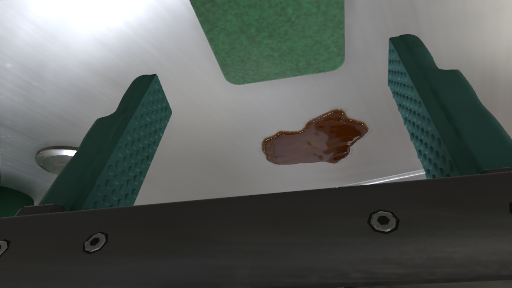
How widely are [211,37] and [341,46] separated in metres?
0.063

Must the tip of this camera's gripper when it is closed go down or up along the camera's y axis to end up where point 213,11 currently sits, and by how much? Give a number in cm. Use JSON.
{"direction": "up", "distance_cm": 3.1}

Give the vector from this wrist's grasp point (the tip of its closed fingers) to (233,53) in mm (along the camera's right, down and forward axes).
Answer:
(-17, -18, 34)

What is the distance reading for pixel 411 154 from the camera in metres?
0.355

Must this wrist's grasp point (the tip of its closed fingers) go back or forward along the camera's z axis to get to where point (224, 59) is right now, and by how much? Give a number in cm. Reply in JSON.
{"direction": "forward", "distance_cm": 3.8}

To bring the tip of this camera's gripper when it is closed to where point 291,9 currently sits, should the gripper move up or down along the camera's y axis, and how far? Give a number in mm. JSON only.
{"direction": "up", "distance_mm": 32}

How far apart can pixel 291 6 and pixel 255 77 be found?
0.050m

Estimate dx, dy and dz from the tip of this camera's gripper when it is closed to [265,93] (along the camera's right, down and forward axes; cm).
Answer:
(0.1, -1.0, 11.7)

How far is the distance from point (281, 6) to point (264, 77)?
0.048 meters

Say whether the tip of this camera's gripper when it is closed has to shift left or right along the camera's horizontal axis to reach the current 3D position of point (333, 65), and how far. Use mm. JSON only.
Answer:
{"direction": "right", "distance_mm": 34}

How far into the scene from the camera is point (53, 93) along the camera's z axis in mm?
263

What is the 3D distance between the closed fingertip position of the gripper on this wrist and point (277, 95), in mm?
120

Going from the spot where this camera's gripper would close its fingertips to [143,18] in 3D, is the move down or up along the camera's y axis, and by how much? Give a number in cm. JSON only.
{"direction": "up", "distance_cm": 4.3}

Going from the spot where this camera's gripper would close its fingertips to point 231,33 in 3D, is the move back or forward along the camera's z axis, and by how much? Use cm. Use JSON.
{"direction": "forward", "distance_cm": 2.3}

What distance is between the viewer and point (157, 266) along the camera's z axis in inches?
2.39

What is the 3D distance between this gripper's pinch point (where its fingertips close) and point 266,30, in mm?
34

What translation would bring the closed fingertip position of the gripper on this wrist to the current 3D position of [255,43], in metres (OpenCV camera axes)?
(-0.006, -0.022, 0.029)

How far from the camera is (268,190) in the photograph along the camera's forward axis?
430 millimetres

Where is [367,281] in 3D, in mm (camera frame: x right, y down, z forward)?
(16, 19, 52)

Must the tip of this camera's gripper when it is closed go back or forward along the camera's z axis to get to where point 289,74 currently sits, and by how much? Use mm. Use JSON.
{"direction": "forward", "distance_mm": 49}
